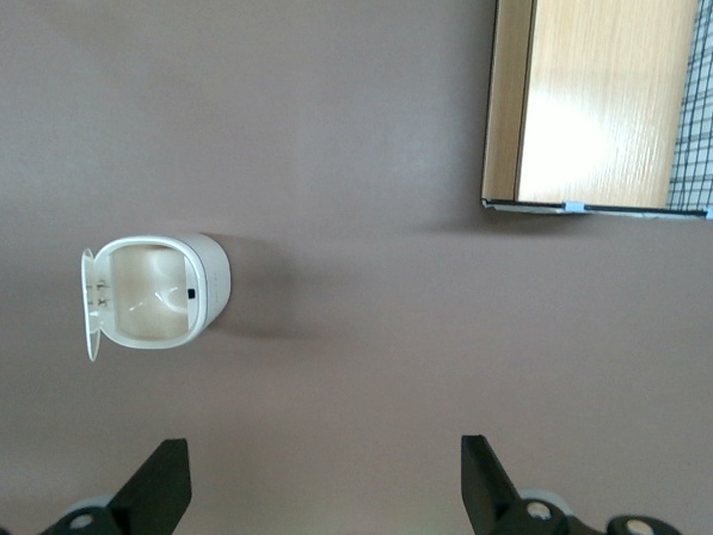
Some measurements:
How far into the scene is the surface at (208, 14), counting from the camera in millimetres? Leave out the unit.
598

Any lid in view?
Yes

